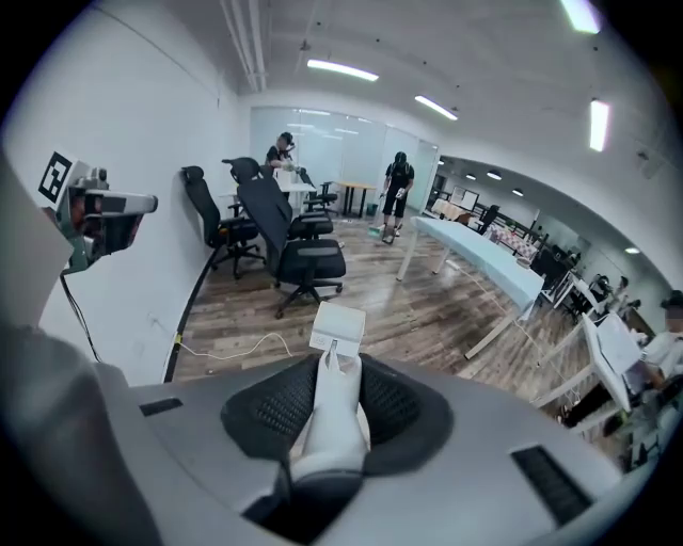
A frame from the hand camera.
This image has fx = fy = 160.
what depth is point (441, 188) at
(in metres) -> 5.267 m
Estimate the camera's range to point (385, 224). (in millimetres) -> 2940 mm
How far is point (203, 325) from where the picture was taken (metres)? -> 1.046 m
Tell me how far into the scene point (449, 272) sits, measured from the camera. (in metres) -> 2.153 m
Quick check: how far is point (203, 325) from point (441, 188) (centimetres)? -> 764.9 cm
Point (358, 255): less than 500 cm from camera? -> Yes
